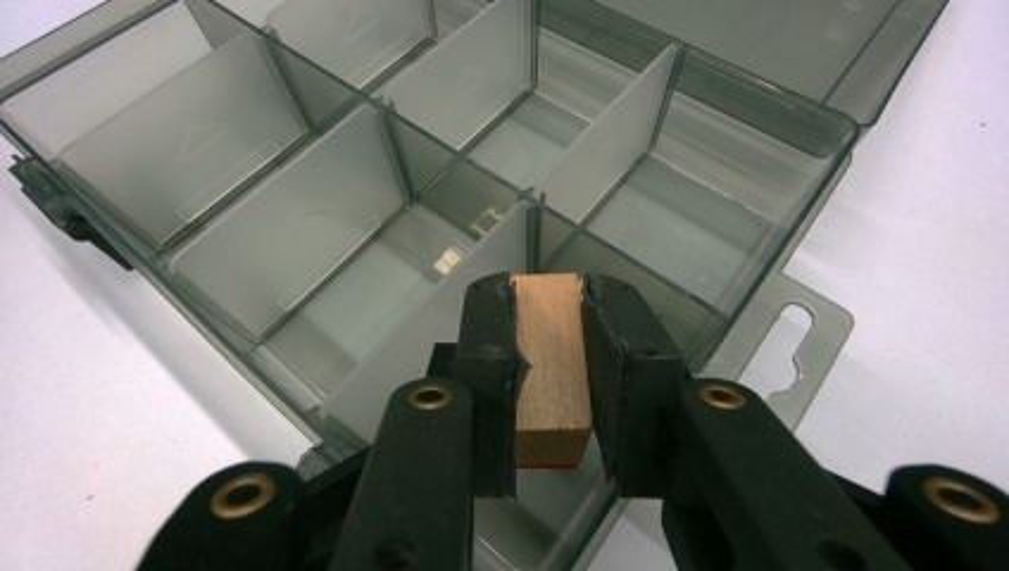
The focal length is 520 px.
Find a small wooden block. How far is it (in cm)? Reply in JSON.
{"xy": [555, 408], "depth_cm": 8.4}
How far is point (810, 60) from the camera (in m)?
0.185
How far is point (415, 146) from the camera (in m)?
0.131
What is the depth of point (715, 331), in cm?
10.2
